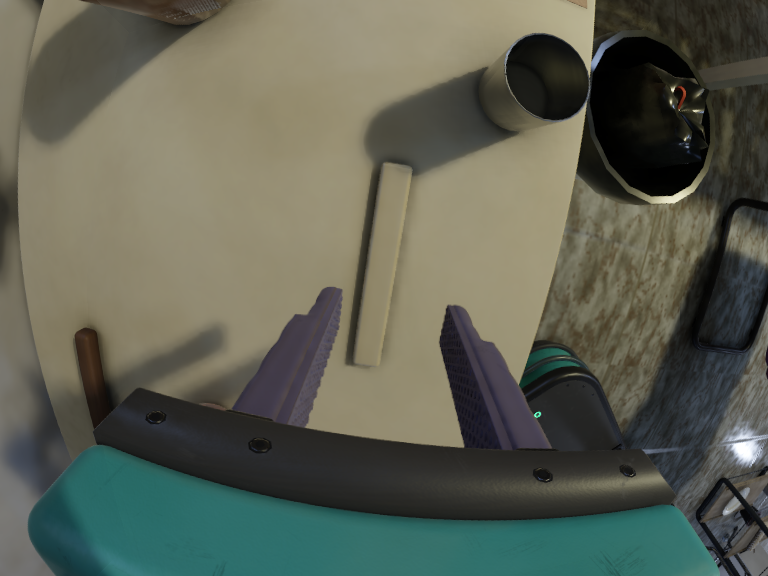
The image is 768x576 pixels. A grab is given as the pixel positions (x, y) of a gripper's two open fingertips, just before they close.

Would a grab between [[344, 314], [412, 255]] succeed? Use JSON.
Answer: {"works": false, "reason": "slips"}

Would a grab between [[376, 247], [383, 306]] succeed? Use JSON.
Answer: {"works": false, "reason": "too_narrow"}

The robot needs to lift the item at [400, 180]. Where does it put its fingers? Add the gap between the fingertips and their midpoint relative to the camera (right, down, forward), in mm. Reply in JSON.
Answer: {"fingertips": [[349, 265], [409, 274]], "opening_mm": 46, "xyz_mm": [-3, -13, 283]}

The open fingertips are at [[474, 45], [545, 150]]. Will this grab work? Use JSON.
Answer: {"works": true}

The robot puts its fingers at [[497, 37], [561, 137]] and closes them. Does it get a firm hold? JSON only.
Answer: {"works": true}

